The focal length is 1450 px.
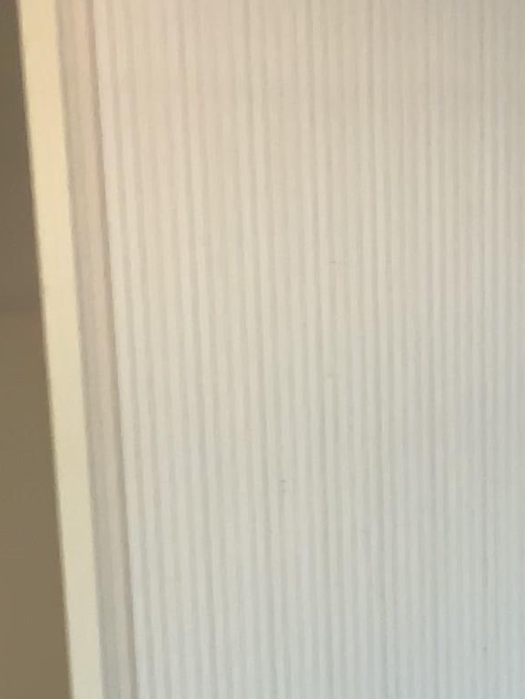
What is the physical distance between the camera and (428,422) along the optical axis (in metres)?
1.34

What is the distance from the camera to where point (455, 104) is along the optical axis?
1.33 meters

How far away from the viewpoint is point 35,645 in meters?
1.24

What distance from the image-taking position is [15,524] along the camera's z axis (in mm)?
1255

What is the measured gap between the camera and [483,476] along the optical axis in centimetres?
137

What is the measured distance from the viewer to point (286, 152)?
1251mm

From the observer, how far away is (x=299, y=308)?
4.15 feet
